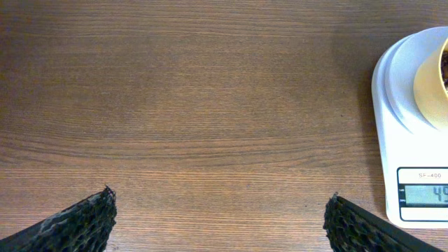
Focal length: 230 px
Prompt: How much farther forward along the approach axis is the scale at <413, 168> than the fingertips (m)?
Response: 0.12 m.

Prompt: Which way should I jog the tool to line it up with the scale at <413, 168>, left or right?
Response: Right.

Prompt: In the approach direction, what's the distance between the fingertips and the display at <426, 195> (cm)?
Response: 11 cm.

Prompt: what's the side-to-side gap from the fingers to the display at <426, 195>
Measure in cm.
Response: Right: 21 cm.

